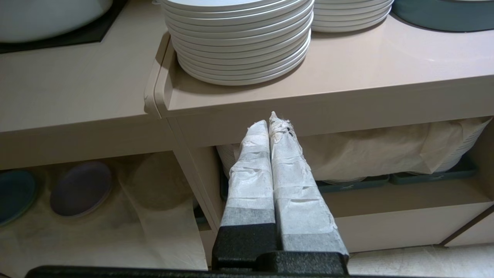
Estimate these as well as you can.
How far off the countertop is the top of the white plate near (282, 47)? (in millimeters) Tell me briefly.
Its top is 61 mm up.
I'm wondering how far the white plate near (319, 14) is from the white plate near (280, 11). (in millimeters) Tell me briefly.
About 168 mm, straight-line.
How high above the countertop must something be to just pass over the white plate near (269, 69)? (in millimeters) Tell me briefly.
Its top is 29 mm up.
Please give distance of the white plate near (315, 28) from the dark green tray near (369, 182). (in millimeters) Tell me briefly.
It's about 503 mm.
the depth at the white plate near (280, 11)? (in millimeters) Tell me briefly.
Maybe 315 mm.
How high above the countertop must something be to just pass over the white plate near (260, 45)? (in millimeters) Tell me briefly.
It reaches 70 mm.
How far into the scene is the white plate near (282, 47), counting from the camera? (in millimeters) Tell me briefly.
Depth: 355 mm.
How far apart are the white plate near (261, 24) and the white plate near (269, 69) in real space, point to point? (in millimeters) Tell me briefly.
Straight line: 70 mm.
